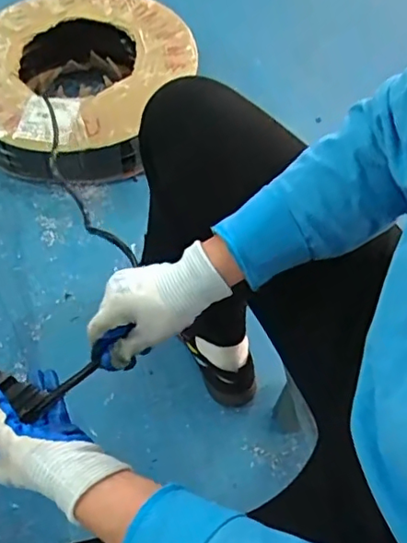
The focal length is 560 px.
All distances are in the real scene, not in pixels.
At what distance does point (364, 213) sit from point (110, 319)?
0.236 meters

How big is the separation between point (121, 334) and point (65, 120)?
26.00 inches

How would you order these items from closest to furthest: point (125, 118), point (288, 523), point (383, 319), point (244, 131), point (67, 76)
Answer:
point (383, 319) → point (288, 523) → point (244, 131) → point (125, 118) → point (67, 76)

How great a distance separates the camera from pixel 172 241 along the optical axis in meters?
0.866

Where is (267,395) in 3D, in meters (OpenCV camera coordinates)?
(0.100, 0.198, 0.883)

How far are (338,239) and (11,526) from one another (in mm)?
619

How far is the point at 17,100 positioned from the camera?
107.2 cm

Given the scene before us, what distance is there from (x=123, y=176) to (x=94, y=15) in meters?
0.358

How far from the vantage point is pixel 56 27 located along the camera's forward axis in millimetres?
1188

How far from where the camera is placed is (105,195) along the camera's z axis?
1.095 metres

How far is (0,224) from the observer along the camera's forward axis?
1.045 meters

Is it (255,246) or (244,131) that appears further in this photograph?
(244,131)

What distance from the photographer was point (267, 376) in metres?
0.888

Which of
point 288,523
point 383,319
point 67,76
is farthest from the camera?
point 67,76

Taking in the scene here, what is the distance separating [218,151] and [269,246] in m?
0.315

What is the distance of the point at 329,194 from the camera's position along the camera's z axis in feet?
1.600

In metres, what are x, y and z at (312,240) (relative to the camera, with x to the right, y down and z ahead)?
(0.093, -0.025, 0.502)

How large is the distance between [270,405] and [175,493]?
49.8 cm

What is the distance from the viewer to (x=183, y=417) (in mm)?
872

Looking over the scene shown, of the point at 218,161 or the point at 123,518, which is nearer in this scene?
the point at 123,518

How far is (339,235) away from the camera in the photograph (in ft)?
1.664

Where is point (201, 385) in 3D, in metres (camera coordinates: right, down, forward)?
(-0.004, 0.187, 0.899)
